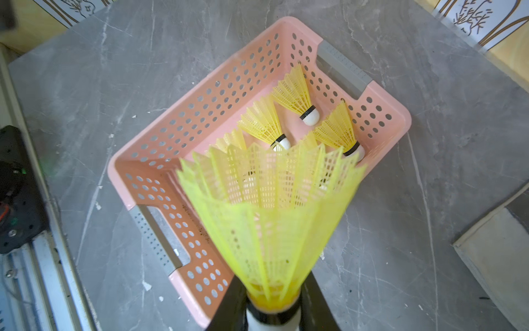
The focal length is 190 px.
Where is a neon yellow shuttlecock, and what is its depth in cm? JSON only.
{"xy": [291, 91], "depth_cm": 26.6}
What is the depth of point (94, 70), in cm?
36.5
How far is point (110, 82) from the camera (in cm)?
35.5
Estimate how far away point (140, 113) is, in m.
0.333
